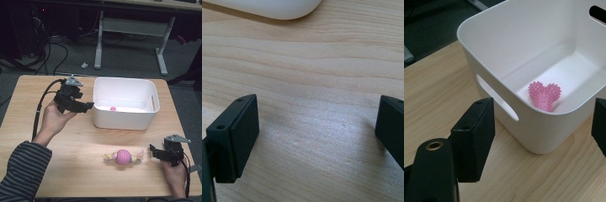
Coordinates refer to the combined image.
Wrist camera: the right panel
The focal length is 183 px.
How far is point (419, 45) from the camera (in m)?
1.357
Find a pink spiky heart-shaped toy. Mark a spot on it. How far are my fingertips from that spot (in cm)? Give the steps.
Where the fingertips would meet: at (541, 113), depth ≈ 11.4 cm
Pink spiky heart-shaped toy: at (545, 95), depth ≈ 31.1 cm
Forward = object depth - fingertip depth = 31.1 - 11.4 = 19.7 cm
Right of the fingertips ≈ 2.2 cm
Down from the fingertips ≈ -1.7 cm
Total distance = sqrt(forward^2 + right^2 + down^2) = sqrt(19.7^2 + 2.2^2 + (-1.7)^2) = 19.9 cm
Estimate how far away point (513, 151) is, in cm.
29.0
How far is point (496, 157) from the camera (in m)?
0.284
